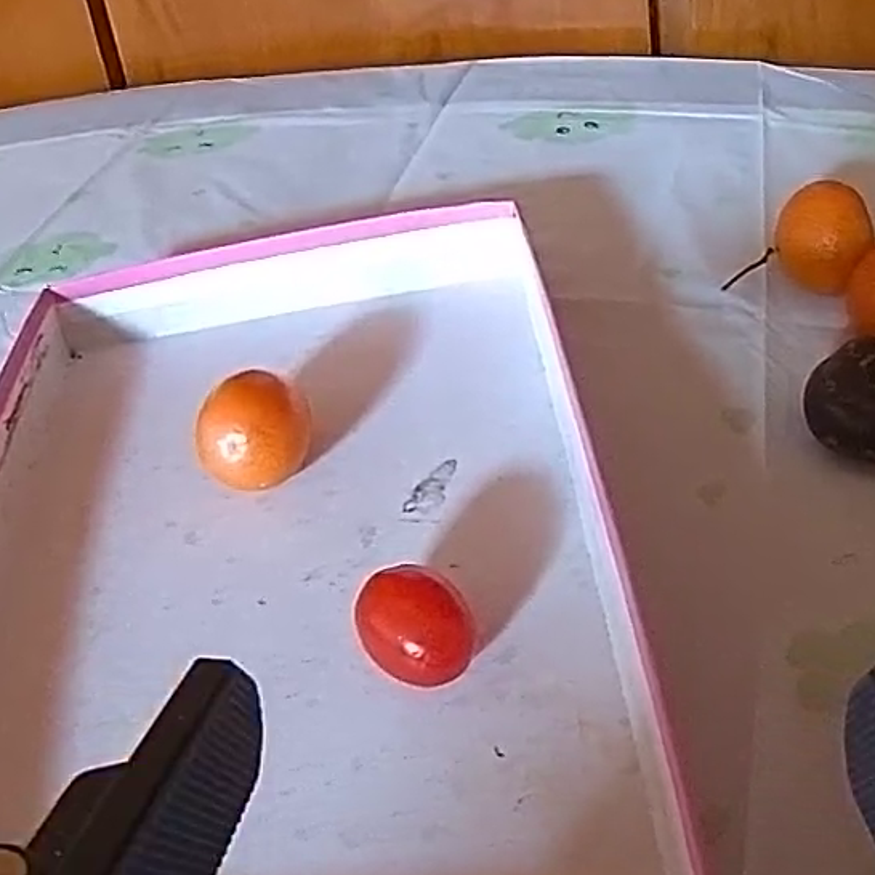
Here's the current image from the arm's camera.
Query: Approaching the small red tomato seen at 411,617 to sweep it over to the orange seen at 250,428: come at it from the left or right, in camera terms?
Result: Right
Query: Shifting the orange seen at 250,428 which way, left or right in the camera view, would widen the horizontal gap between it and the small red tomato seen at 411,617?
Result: Left
